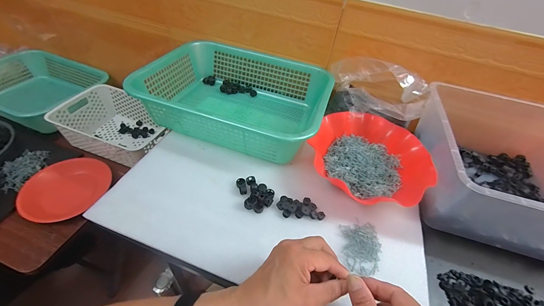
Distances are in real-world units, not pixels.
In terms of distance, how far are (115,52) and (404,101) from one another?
100.1 centimetres

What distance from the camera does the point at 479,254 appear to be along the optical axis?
426 mm

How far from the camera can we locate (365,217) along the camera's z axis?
423 mm

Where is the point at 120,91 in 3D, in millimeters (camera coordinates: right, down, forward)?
(-508, -206, 823)

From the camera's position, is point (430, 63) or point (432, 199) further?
point (430, 63)

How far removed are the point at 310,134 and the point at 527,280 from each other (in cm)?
41.4

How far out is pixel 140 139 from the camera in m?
0.801

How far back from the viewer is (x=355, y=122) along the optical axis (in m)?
0.531

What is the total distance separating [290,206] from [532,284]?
0.395 metres

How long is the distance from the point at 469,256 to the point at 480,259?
0.67 inches

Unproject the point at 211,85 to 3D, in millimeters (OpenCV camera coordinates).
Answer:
(-169, -189, 683)

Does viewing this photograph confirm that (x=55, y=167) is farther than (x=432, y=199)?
Yes

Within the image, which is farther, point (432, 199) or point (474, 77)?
point (474, 77)

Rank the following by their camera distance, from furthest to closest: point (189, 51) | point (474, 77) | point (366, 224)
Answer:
1. point (189, 51)
2. point (474, 77)
3. point (366, 224)

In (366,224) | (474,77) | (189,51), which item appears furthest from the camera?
(189,51)

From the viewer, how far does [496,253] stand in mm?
433

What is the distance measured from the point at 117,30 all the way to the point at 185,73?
46.5 cm

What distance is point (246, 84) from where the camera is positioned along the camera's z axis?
67.2 centimetres

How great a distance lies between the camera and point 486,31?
45.2cm

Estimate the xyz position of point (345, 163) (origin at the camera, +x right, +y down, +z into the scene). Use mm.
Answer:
(145, 21, 484)

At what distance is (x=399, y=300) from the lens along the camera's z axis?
25.2 centimetres

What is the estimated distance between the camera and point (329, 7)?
20.37 inches

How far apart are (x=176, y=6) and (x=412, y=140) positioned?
67.8 cm
